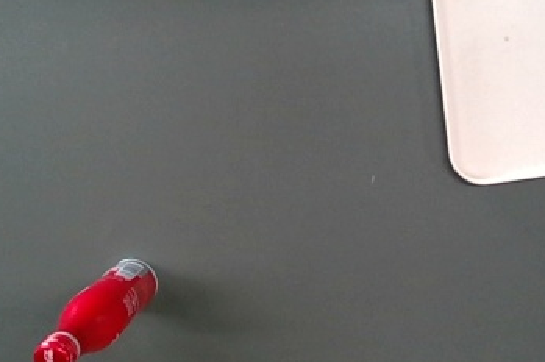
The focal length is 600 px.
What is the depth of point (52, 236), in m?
0.618
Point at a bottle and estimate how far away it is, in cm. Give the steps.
Pixel: (103, 309)
Endpoints: (75, 295), (113, 341)
Size in pixels = sqrt((113 - 75)^2 + (341 - 295)^2) = 60 px
True size: about 5.2 cm
Distance from the camera = focal length * true size / size in pixels = 600 * 5.2 / 60 = 52.0 cm
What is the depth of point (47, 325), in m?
0.634
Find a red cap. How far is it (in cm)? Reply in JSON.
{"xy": [58, 350], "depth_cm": 43.6}
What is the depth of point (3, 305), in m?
0.631
